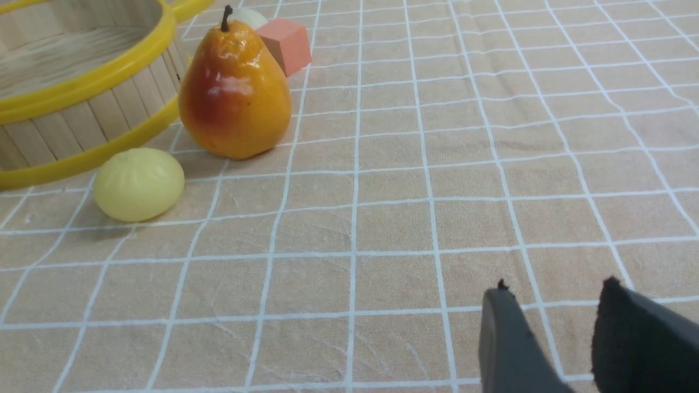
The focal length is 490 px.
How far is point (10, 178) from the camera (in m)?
0.367
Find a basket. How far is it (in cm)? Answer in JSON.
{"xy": [82, 114], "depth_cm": 35.3}
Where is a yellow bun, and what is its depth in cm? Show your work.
Pixel: (138, 183)
Endpoints: (126, 150), (151, 218)
Apparent span = √((151 − 126)² + (218 − 150)²) = 72 px
Physical span ≈ 4.7 cm
Distance from the camera = focal length × physical span ÷ apparent span = 490 × 4.7 ÷ 72 = 32.0 cm
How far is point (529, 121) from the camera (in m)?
0.361
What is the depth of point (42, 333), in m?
0.273
